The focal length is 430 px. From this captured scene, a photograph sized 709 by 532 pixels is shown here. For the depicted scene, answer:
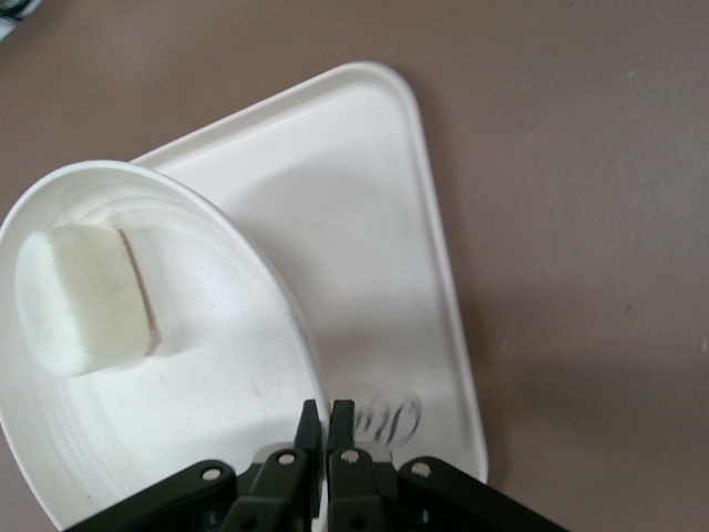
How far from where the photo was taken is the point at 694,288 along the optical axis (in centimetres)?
16.0

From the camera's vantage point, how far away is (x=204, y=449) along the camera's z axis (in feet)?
0.638

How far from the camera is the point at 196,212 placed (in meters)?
0.169

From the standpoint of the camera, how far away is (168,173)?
0.260m

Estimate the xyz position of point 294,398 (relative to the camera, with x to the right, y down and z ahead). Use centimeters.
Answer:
(-2.6, 5.4, 17.5)

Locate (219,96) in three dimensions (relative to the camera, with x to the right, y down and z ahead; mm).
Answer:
(-81, -100, 250)

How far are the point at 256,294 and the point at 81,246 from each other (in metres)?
0.088

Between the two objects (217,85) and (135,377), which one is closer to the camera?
(135,377)

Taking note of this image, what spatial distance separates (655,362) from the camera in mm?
166

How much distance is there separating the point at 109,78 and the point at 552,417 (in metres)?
0.334

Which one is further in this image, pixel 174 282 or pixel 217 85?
pixel 217 85

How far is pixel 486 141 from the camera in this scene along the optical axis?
191mm

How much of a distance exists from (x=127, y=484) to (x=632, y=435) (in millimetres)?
228

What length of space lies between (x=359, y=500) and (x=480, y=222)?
0.135 m

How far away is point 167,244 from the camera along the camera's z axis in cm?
18.7

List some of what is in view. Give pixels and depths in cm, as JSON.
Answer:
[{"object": "bun", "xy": [84, 298], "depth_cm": 19.1}]

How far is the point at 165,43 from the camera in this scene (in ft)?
0.874

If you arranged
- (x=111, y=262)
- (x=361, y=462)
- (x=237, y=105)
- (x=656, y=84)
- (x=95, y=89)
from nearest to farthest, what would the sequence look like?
(x=361, y=462)
(x=656, y=84)
(x=111, y=262)
(x=237, y=105)
(x=95, y=89)
